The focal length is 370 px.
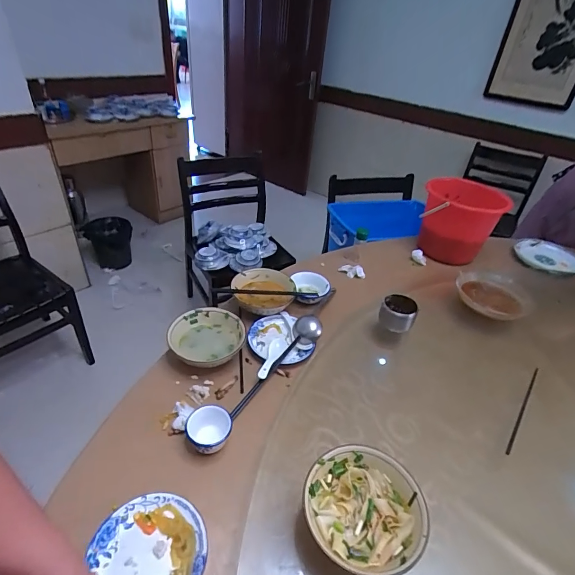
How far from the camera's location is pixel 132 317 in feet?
6.764

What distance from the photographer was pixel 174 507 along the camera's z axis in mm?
545

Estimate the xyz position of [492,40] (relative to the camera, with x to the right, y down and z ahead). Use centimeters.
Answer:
(118.3, -142.3, 211.9)

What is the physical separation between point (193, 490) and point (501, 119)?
273.7cm

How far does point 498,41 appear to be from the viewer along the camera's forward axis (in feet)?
6.950

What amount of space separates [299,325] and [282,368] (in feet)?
0.382

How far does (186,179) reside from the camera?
165.8 centimetres

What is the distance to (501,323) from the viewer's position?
0.954 m

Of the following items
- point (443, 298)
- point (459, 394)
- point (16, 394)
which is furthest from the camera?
point (16, 394)

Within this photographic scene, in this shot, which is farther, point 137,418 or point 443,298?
point 443,298

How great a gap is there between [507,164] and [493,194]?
1.334 m

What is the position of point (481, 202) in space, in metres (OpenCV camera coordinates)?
(0.678, -0.296, 1.284)

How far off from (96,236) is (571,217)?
2.275 meters

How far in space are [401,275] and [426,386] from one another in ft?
1.366

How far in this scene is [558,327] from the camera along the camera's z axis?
1.200 metres

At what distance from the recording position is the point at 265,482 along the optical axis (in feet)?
1.958

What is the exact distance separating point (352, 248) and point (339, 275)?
0.150 meters

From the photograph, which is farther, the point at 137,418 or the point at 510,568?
the point at 137,418

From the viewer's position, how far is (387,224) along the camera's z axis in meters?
1.607

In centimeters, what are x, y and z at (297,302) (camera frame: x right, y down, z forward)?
(2.7, 4.1, 97.5)

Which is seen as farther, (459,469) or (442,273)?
(442,273)

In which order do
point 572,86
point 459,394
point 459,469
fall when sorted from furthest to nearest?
point 572,86, point 459,394, point 459,469

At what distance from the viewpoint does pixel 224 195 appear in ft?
5.924
